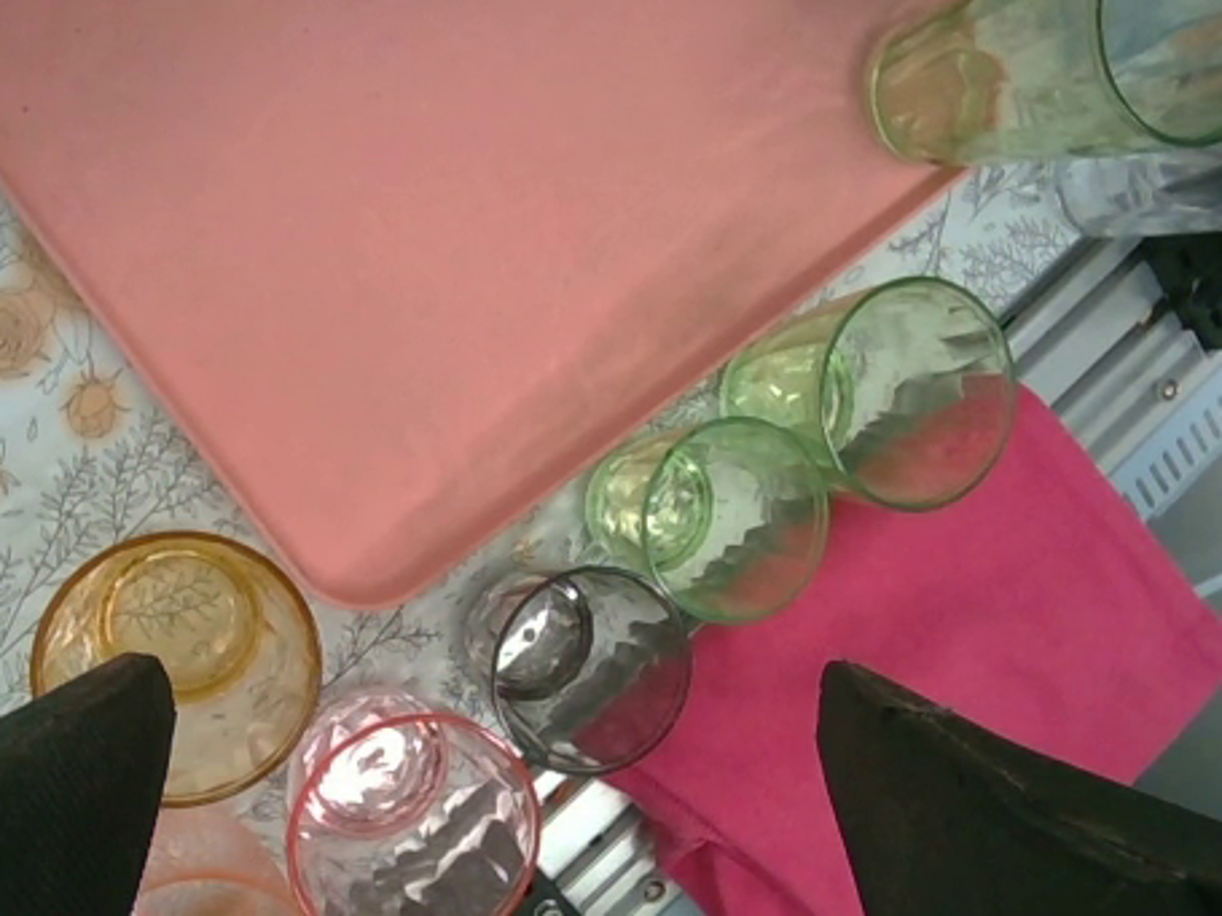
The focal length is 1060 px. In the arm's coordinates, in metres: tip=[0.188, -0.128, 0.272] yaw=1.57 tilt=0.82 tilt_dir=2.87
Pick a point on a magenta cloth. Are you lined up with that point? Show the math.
Magenta cloth: at (1024, 605)
Where the gripper would land if lowered straight down: (308, 541)
Offset right in the image ≈ 0.304 m
Offset up in the image ≈ -0.032 m
Image right, in the arm's axes = (cos(yaw), sin(yaw)) = (cos(1.57), sin(1.57)) = (0.001, 1.000)
Image up, in the arm's axes = (-sin(yaw), cos(yaw)) = (-1.000, 0.001)
Move = offset right × image right + offset up × image up = 0.304 × (0.001, 1.000) + (-0.032) × (-1.000, 0.001) = (0.032, 0.304) m
Target = tip + move = (0.188, -0.128) + (0.032, 0.304) = (0.220, 0.176) m
Distance to move = √(0.032² + 0.304²) = 0.306 m
Lined up (within 0.02 m)? 0.306 ≥ 0.02, so no
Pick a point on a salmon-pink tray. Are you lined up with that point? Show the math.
Salmon-pink tray: at (417, 189)
Where the gripper would land if lowered straight down: (308, 541)
Offset right in the image ≈ 0.043 m
Offset up in the image ≈ 0.134 m
Image right, in the arm's axes = (cos(yaw), sin(yaw)) = (cos(1.57), sin(1.57)) = (0.001, 1.000)
Image up, in the arm's axes = (-sin(yaw), cos(yaw)) = (-1.000, 0.001)
Move = offset right × image right + offset up × image up = 0.043 × (0.001, 1.000) + 0.134 × (-1.000, 0.001) = (-0.134, 0.043) m
Target = tip + move = (0.188, -0.128) + (-0.134, 0.043) = (0.054, -0.085) m
Distance to move = √((-0.134)² + 0.043²) = 0.141 m
Lined up (within 0.02 m)? 0.141 ≥ 0.02, so no
